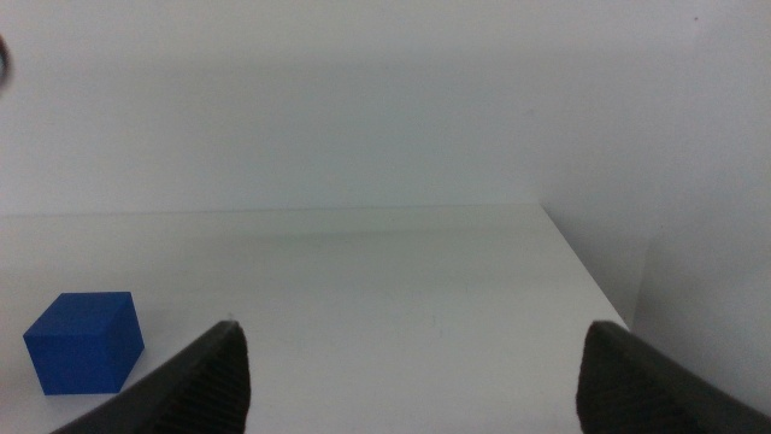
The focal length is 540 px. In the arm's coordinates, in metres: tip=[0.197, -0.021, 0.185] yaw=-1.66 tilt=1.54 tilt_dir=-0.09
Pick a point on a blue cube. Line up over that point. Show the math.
Blue cube: pixel (84, 344)
Where the gripper would land: below the picture
Error right in the picture ≈ -0.203 m
Error up in the picture ≈ 0.197 m
Picture right, in the arm's axes = (cos(yaw), sin(yaw)) = (cos(-1.66), sin(-1.66)) = (-0.089, -0.996)
Picture up, in the arm's axes = (-sin(yaw), cos(yaw)) = (0.996, -0.089)
Move = error right * picture right + error up * picture up = -0.203 * (-0.089, -0.996) + 0.197 * (0.996, -0.089) = (0.214, 0.185) m
New position = tip + move = (0.197, -0.021) + (0.214, 0.185) = (0.411, 0.164) m
Distance to move = sqrt(0.214^2 + 0.185^2) = 0.283 m
Lined up before moving (within 0.02 m)? 0.283 >= 0.02, so no
